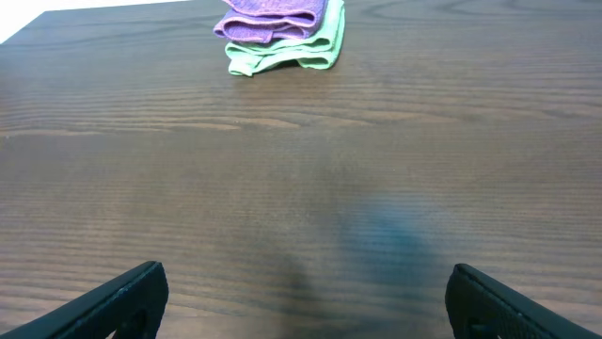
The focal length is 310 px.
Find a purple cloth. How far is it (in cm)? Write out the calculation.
Position in the image: (260, 20)
Opposite edges: (220, 21), (321, 21)
Apparent span = 321 − 220 = 101 px
Real span ≈ 11.4 cm
Depth = focal length × real span ÷ apparent span = 310 × 11.4 ÷ 101 = 35.0 cm
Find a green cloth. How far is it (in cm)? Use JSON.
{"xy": [314, 51], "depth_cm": 36.1}
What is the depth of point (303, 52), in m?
0.361
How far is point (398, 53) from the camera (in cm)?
38.3
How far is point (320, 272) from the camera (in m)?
0.215
